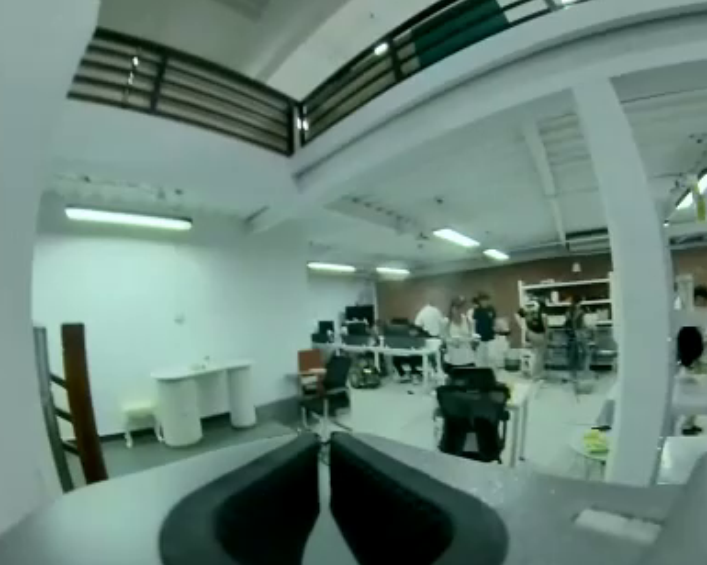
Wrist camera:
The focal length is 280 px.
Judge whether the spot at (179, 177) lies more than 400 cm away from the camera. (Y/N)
N
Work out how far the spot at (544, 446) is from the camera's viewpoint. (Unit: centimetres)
It's about 249.9 cm away.
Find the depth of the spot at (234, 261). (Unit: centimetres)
Maybe 352.6 cm.
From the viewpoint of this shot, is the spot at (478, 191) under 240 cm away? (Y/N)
N
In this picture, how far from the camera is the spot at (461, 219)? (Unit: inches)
That's 160.2 in.
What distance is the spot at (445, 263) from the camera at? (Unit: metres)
6.237 m or so.
